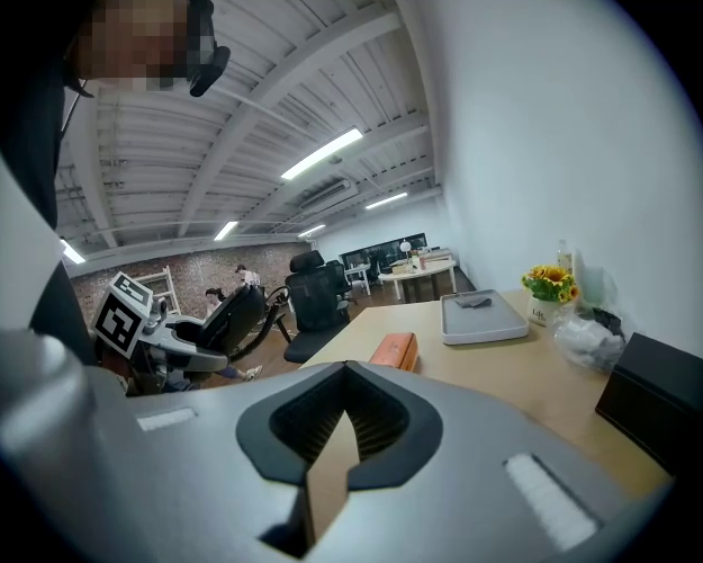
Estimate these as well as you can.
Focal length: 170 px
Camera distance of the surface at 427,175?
4.30 m
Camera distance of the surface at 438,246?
4.75 m
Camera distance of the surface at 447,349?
0.43 m
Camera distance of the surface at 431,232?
4.73 m
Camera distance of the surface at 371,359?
0.39 m
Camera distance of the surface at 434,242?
4.76 m
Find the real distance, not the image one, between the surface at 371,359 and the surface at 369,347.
0.19 m
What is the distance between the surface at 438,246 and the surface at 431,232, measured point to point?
0.45 m
